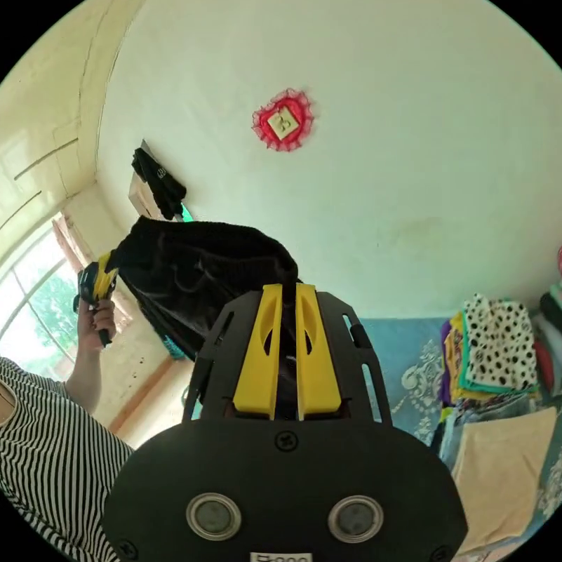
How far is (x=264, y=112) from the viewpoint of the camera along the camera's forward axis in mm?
698

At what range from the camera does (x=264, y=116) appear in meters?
0.711

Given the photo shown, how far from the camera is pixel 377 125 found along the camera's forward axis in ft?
1.730

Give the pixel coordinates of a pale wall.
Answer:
(404, 123)

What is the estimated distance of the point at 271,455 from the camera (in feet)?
0.133

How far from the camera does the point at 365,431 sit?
4.5cm

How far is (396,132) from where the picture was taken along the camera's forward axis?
0.505m

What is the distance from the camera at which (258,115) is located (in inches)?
28.28

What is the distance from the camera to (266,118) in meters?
0.718

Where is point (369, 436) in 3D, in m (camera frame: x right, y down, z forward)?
(0.026, 0.045, 0.043)

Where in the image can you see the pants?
(201, 270)

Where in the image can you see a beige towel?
[506, 473]

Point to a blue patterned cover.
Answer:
(404, 375)

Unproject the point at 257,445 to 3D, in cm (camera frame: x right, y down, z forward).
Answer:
(-0.7, 4.5, 4.3)
